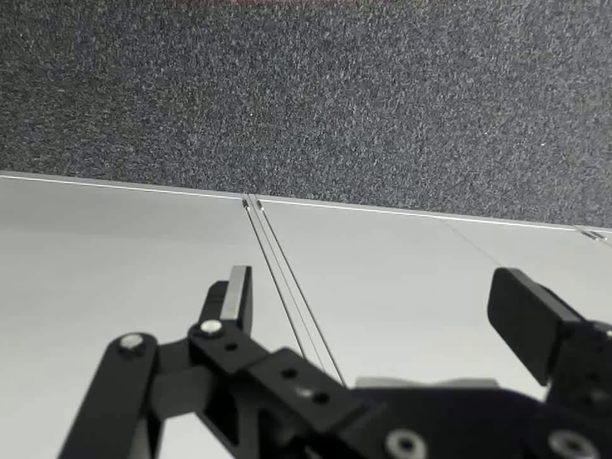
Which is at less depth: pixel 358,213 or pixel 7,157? It's pixel 7,157.
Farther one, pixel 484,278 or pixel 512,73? Pixel 512,73 is farther.
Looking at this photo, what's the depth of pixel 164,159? Looks like 1.25 m.
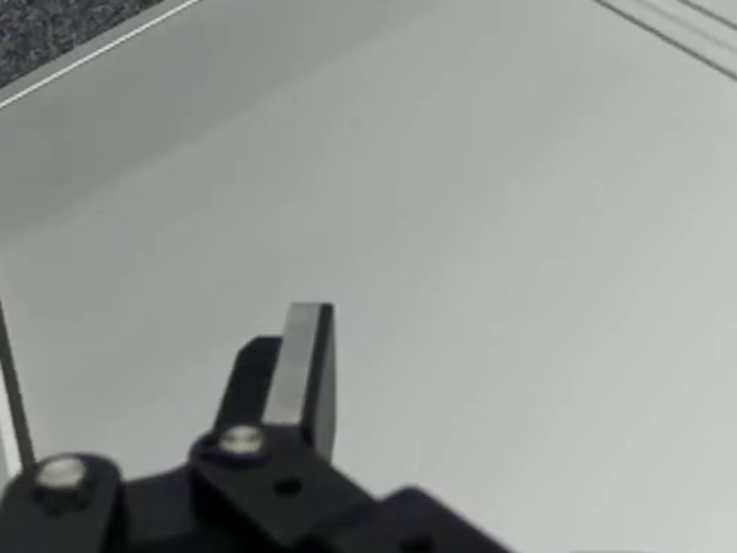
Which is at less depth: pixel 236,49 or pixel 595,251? It's pixel 595,251.
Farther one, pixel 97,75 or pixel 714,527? Pixel 97,75 is farther.
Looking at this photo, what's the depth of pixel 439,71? Looks like 0.95 m.
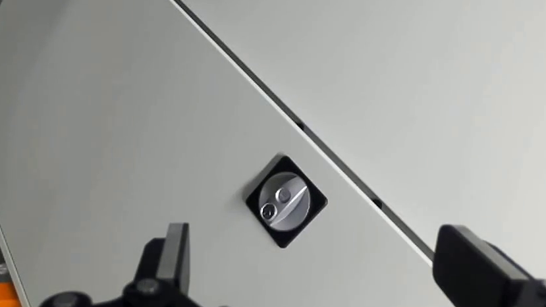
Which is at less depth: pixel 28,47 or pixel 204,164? It's pixel 204,164.
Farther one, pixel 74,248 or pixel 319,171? Pixel 74,248 is farther.
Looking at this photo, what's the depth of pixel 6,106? Looks like 1.02 m.
